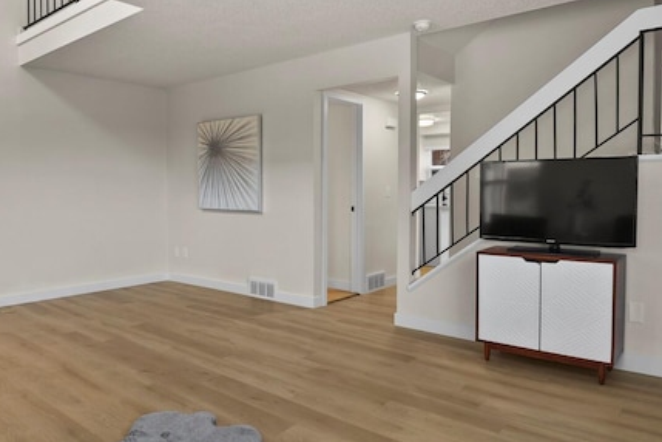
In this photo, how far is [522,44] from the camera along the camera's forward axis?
5119 mm

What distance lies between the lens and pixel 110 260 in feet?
19.6

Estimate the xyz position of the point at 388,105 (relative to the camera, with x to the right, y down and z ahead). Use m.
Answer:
(0.69, -1.43, 6.30)

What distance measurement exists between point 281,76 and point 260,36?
1017mm

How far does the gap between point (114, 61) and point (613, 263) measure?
4613 mm

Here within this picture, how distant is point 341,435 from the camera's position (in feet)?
8.58

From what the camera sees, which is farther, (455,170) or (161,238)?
(161,238)

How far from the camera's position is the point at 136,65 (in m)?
5.15

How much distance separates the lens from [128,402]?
2914mm

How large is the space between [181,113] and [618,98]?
469cm

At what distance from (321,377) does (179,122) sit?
13.7 feet

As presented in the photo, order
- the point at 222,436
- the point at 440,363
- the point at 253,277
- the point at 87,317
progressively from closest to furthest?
the point at 222,436
the point at 440,363
the point at 87,317
the point at 253,277

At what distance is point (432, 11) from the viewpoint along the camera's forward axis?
3.75 m

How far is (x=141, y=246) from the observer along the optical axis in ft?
20.6

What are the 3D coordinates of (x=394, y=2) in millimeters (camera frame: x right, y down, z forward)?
(441, -1535, 3532)

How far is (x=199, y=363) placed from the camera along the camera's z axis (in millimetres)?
3542

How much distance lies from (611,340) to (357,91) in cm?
347

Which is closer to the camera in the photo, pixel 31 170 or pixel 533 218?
pixel 533 218

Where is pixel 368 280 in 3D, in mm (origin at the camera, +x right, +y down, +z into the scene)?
(411, 668, 6038)

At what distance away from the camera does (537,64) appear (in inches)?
198

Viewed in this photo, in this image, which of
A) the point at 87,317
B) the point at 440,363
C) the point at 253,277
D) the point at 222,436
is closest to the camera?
the point at 222,436

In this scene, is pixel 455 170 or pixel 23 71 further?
pixel 23 71

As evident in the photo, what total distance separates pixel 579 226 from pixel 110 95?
200 inches
